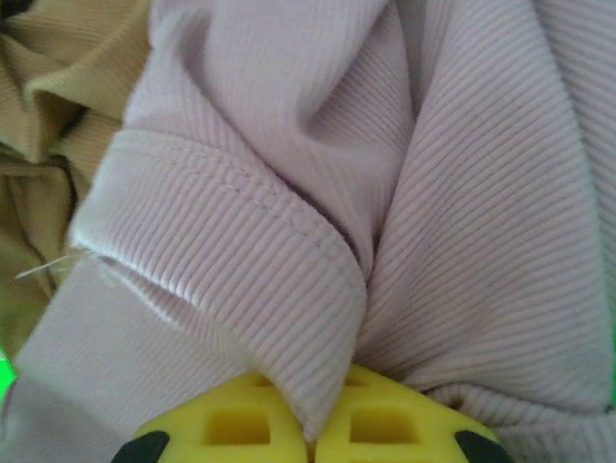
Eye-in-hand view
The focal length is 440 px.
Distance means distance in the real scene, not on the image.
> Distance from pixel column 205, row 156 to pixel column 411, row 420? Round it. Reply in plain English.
The distance is about 5cm.
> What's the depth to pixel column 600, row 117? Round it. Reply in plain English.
It's roughly 8cm from the lens.
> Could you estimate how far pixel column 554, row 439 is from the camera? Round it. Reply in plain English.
Around 7cm.
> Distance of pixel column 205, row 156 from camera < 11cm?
Yes.
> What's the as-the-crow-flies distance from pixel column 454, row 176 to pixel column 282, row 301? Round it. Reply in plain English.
Around 4cm.
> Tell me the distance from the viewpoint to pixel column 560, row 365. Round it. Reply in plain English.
Roughly 8cm.
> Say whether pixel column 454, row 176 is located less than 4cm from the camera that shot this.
No.
